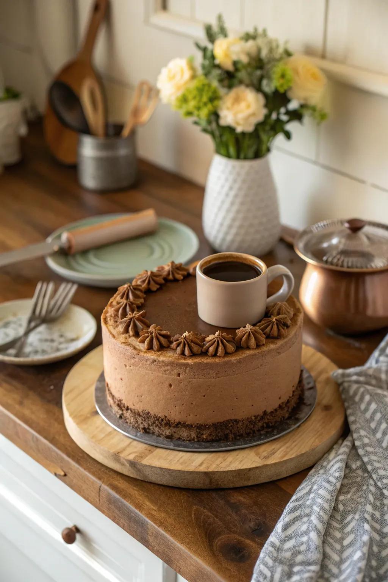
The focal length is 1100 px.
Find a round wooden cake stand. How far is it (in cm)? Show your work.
Position in the image: (202, 464)
Edge pixels: (69, 432), (337, 438)
Apparent size = √((337 − 69)² + (438 − 432)²) = 268 px
Actual size ≈ 26.8 cm
Distance = focal length × actual size ÷ apparent size = 1100 × 26.8 ÷ 268 = 110.0 cm
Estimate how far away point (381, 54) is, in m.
1.384
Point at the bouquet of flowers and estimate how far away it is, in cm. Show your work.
Position in the image: (243, 90)
Edge pixels: (157, 82), (321, 98)
Apparent size = √((321 − 157)² + (98 − 82)²) = 165 px
Actual size ≈ 20.9 cm
Distance = focal length × actual size ÷ apparent size = 1100 × 20.9 ÷ 165 = 139.3 cm
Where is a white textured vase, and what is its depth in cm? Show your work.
Position in the image: (240, 206)
Edge pixels: (234, 159), (248, 254)
Apparent size = √((248 − 234)² + (254 − 159)²) = 96 px
Actual size ≈ 12.6 cm
Distance = focal length × actual size ÷ apparent size = 1100 × 12.6 ÷ 96 = 144.4 cm
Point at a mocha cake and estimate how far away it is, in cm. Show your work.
Position in the image: (196, 362)
Edge pixels: (104, 336), (301, 391)
Apparent size = √((301 − 104)² + (391 − 336)²) = 205 px
Actual size ≈ 20.3 cm
Distance = focal length × actual size ÷ apparent size = 1100 × 20.3 ÷ 205 = 108.9 cm
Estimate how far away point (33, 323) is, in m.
1.342
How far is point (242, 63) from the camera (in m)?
1.383
